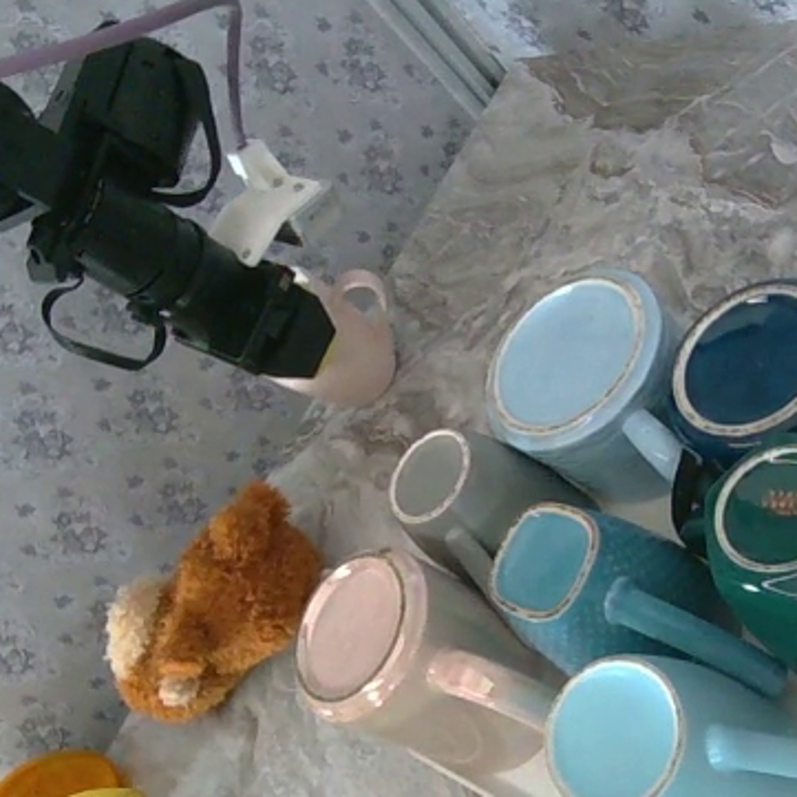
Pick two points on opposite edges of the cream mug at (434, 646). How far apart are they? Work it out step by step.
Actual span ≈ 7.9 cm
Edge pixels: (399, 742), (458, 583)
Span in the image = √((458 - 399)² + (742 - 583)²) = 170 px
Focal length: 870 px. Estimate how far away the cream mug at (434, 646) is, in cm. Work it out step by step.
Distance from the camera = focal length · actual span / span in the image = 870 · 7.9 / 170 = 40.4 cm
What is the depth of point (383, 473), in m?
0.634
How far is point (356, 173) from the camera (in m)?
0.764
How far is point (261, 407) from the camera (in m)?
0.770
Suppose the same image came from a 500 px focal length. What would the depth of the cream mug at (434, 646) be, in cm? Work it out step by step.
Distance from the camera = focal length · actual span / span in the image = 500 · 7.9 / 170 = 23.2 cm
